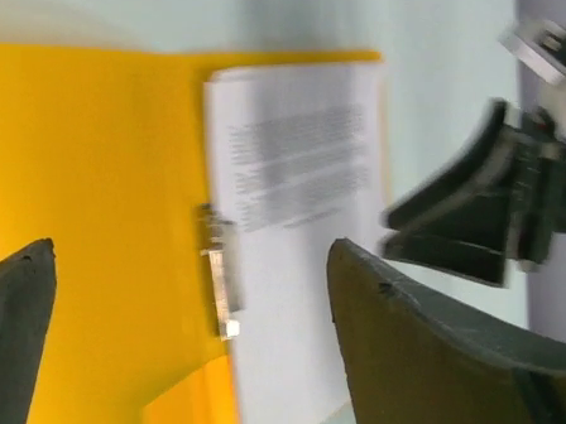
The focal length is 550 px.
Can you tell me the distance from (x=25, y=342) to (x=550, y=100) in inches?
12.96

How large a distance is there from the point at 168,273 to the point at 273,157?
0.418 feet

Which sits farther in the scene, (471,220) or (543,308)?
(543,308)

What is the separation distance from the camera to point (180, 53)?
35.3 cm

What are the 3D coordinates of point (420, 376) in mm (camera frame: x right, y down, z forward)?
(22, 27, 96)

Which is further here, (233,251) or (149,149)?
(233,251)

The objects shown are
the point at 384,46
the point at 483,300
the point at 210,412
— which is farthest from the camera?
the point at 483,300

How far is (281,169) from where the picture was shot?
43.3cm

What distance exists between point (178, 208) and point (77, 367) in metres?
0.12

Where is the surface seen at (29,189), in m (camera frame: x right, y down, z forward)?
(-0.139, -0.012, 0.280)

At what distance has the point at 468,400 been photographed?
81 millimetres

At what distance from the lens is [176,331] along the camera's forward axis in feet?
1.20

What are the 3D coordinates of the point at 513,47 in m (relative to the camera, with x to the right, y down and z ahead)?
(0.136, -0.100, 0.346)

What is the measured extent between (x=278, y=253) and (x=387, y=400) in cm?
32.6

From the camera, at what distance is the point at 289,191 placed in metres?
0.44

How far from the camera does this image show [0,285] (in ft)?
0.34

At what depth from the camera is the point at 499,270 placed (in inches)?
14.83

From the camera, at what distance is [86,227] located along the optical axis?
1.009ft

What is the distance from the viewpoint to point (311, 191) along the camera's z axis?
46.3 centimetres

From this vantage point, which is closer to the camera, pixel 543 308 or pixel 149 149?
pixel 149 149

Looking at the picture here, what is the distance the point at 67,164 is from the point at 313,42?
24.5 centimetres

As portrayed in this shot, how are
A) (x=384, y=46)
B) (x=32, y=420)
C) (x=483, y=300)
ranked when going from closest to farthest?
(x=32, y=420)
(x=384, y=46)
(x=483, y=300)

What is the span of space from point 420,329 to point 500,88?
70.0 centimetres
